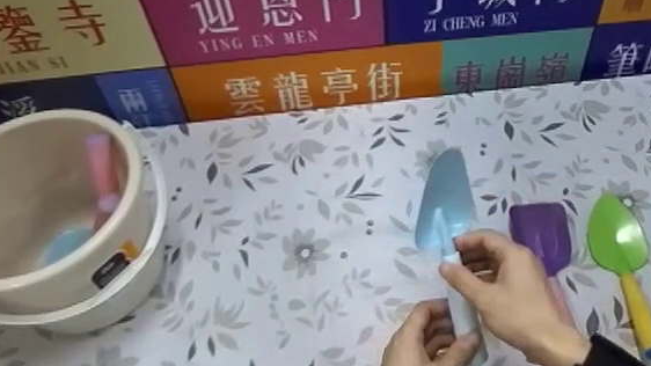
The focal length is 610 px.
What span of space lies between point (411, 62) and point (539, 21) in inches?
7.57

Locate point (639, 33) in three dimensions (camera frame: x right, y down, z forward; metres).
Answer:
(0.472, -0.223, 0.853)

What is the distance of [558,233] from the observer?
73.2 cm

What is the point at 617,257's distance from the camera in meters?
0.714

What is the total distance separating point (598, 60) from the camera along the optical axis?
0.886m

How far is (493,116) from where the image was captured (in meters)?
0.869

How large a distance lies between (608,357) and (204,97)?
26.08 inches

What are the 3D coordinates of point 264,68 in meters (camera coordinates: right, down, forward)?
(-0.086, -0.165, 0.885)

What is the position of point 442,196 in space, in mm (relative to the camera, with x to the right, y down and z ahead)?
(103, 11, 526)

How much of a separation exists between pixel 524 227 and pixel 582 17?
0.318 metres

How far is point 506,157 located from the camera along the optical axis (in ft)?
2.698

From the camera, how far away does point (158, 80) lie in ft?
2.924

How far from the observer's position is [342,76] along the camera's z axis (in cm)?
89.8

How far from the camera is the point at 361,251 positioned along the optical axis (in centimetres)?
77.0

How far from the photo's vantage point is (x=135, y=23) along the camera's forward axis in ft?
2.652
